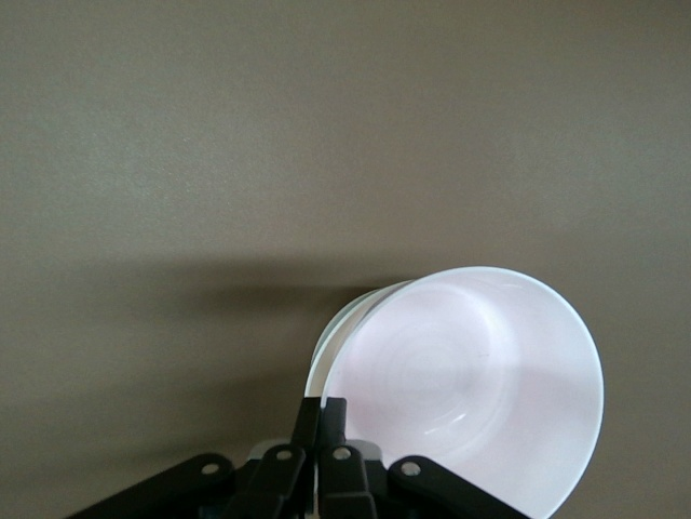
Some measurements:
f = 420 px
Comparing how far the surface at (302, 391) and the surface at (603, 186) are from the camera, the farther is the surface at (603, 186).
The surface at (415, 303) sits 21.2 centimetres from the camera.
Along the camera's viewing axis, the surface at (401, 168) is 24.3 centimetres out.
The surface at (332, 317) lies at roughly 24.1 centimetres from the camera.
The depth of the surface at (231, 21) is 20.8 centimetres.
